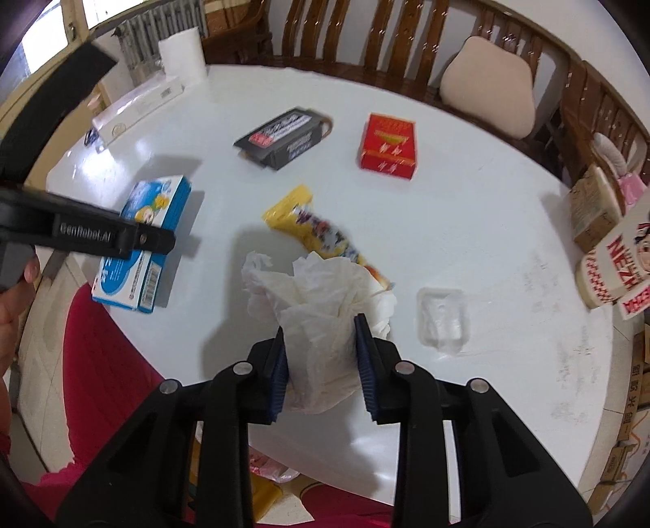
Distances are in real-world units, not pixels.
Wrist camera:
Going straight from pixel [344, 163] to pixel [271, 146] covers 7.6 centimetres.
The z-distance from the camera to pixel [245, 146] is 22.1 centimetres.
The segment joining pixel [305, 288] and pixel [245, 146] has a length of 17.5 centimetres.
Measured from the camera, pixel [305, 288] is 12.3 centimetres away.
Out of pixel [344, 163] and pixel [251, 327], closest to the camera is pixel [251, 327].
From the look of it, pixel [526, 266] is 19.2 centimetres from the camera.
